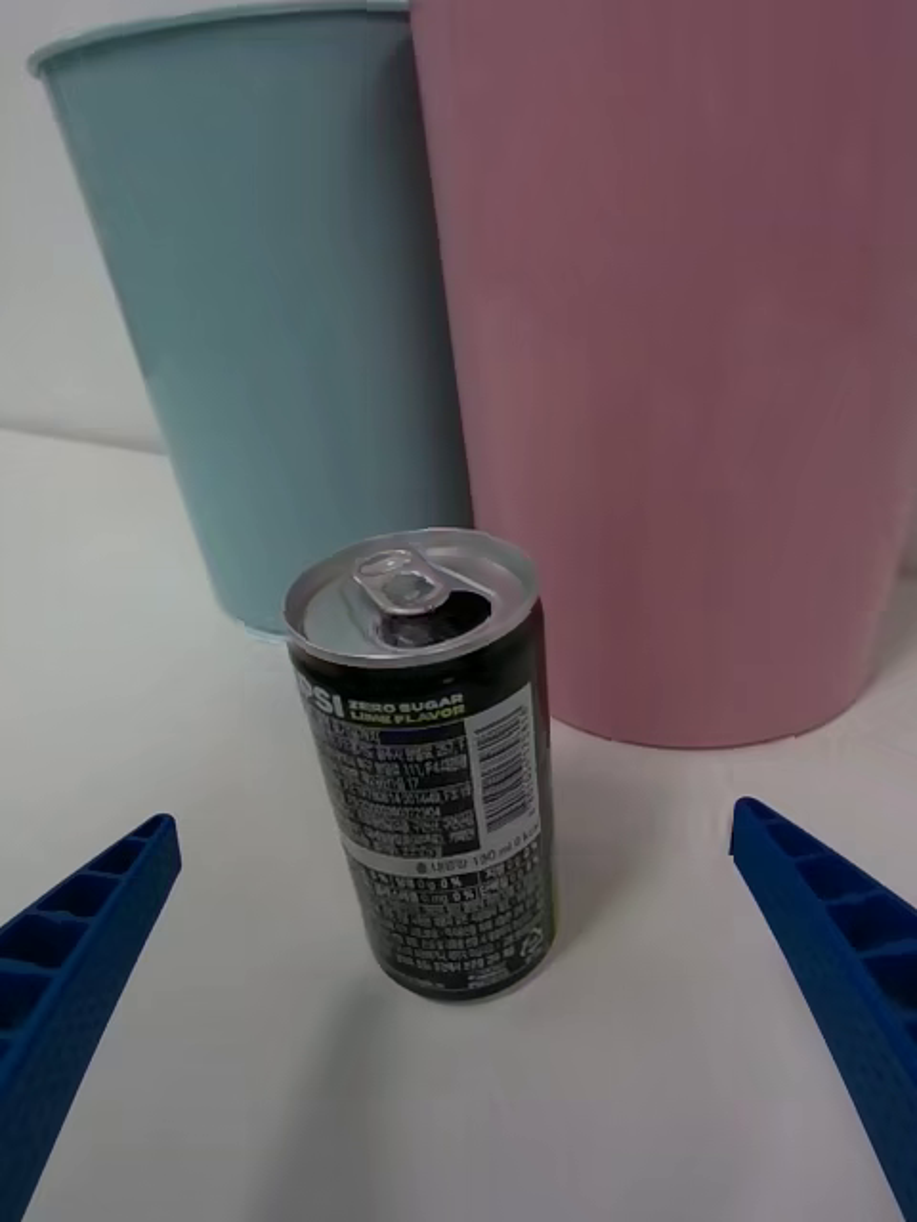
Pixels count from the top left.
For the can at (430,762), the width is 47mm.
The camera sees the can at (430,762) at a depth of 140mm.
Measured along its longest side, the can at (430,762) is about 112mm.
